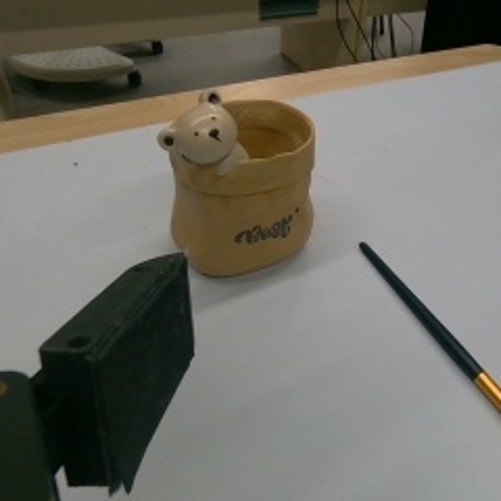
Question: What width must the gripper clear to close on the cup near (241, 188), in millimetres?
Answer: 71 millimetres

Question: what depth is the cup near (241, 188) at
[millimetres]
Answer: 226 millimetres

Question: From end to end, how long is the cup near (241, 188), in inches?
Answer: 3.9 inches

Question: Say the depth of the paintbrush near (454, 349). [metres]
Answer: 0.236 metres

